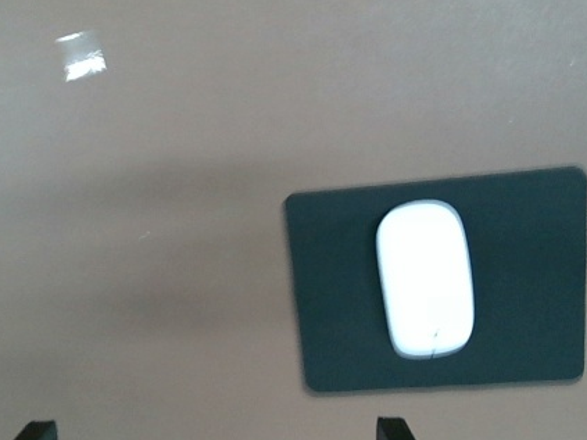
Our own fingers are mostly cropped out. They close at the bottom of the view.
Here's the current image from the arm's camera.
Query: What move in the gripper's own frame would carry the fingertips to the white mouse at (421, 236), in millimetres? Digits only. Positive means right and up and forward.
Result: (+125, +36, +210)
